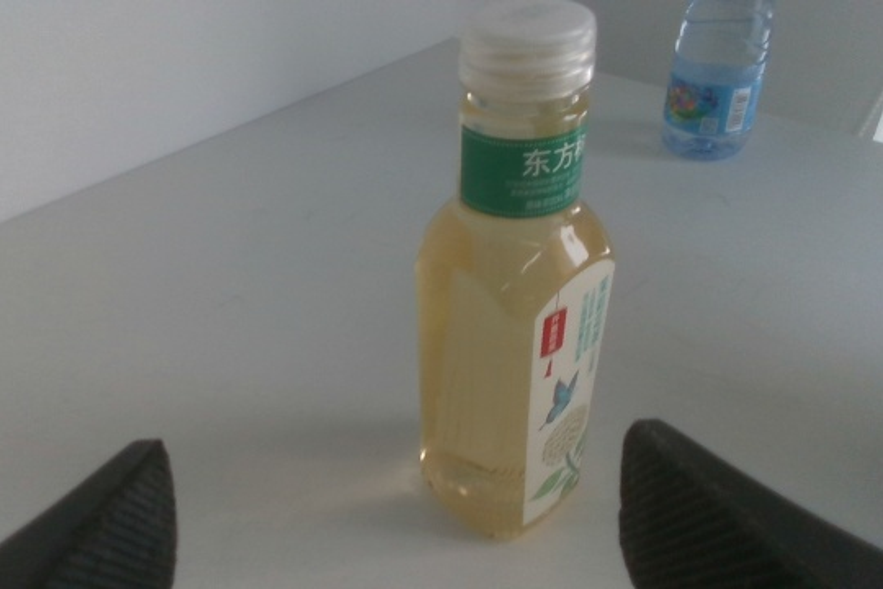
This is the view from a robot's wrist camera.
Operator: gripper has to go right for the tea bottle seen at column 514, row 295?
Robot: Yep.
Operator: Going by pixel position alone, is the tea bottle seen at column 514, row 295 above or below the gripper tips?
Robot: Above.
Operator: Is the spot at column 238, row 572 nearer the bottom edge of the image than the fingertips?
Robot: Yep.
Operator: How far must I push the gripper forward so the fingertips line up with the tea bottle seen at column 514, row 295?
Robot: 11.6 centimeters.
